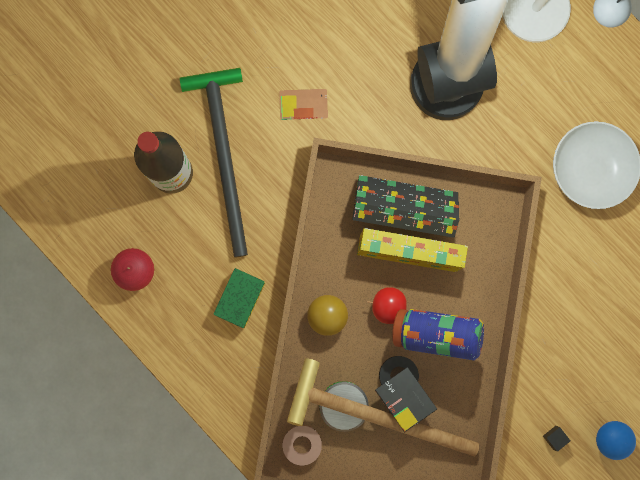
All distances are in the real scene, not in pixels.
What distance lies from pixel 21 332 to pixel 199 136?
1.049 m

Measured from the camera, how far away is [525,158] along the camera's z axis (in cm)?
184.3

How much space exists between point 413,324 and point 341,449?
0.886 feet

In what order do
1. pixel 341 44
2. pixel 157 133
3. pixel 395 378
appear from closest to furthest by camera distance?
pixel 157 133 < pixel 395 378 < pixel 341 44

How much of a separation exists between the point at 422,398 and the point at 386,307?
0.165m

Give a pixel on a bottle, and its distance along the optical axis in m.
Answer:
[163,161], 1.603 m

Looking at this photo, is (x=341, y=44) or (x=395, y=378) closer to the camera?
(x=395, y=378)

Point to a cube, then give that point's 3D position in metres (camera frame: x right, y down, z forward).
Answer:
[556, 438], at (0.410, 0.344, 1.769)

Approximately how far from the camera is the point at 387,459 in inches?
70.34

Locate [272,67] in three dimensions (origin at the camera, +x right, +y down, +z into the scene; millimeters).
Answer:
(-86, -312, 1847)

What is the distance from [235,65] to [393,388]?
0.641 metres

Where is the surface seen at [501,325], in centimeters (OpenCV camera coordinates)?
(32.2, 15.2, 181.2)

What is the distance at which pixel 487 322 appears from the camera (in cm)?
181.2

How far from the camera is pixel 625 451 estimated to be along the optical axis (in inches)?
68.44

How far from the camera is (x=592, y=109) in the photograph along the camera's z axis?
1.854 m

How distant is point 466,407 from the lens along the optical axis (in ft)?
5.898

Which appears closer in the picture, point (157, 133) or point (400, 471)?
point (157, 133)

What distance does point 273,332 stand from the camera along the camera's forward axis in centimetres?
180.4

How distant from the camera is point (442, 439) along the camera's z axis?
1755mm
